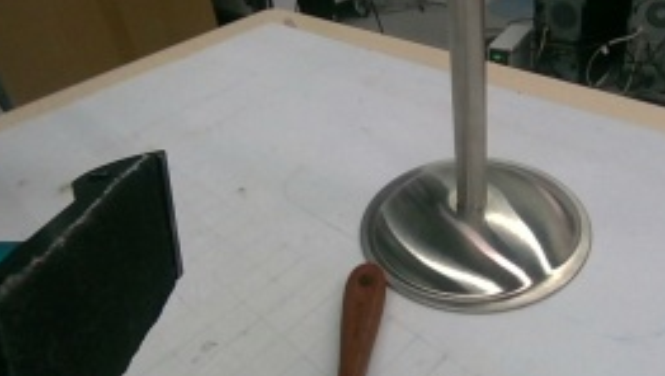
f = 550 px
Range to the spot at pixel [107, 321]? (in centimeters)
7.3
Figure out whether the spot at pixel [214, 245] or the spot at pixel [321, 374] is nearer the camera.
spot at pixel [321, 374]
Depth of the spot at pixel [371, 262] from the viewer? (in centimeters)
34.8
In three-dimensional space, how far apart are the spot at pixel [361, 82] and the spot at pixel [214, 245]? (in centimeters)
25.1
What's the range from the camera to the spot at pixel [544, 34]? (in centimeters)
168.9
Report the depth value at the spot at pixel [361, 82]. (in centimeters)
56.2
